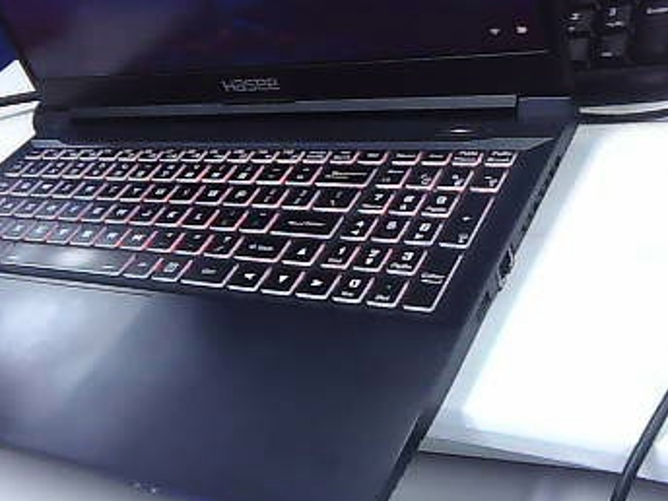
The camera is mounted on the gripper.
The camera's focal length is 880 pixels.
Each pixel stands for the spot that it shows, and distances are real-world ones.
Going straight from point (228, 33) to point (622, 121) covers 21 cm.
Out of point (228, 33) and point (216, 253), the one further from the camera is point (228, 33).
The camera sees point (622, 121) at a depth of 42 cm.
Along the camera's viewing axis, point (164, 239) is 42 cm out.
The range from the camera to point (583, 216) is 37 cm.
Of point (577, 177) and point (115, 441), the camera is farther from point (577, 177).
